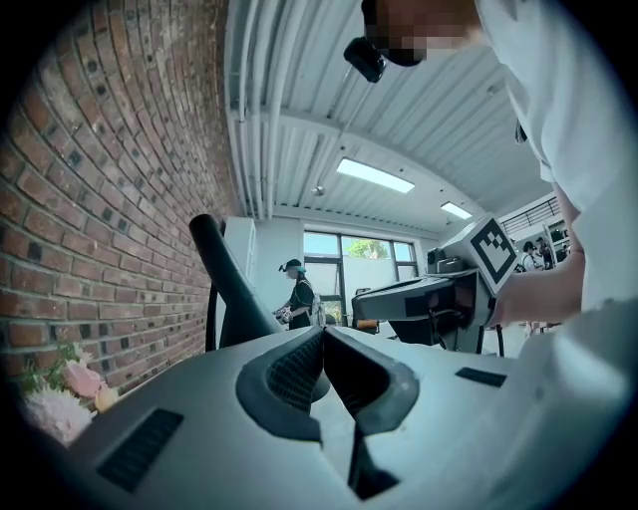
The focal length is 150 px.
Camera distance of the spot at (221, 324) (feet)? about 3.7 ft
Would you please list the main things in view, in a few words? Brick wall, flowers, gripper jaws, people, windows, ceiling lights, pipes
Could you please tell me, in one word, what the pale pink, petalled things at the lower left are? Flowers
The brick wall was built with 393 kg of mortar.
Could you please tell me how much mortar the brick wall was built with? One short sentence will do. The brick wall was built with 393 kg of mortar.
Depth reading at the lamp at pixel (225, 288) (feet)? about 0.6 ft
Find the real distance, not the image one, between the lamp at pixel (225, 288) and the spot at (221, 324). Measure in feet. about 4.5 ft
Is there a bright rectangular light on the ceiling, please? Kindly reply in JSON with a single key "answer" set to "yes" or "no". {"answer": "yes"}
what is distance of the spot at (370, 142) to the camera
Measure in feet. about 4.7 ft
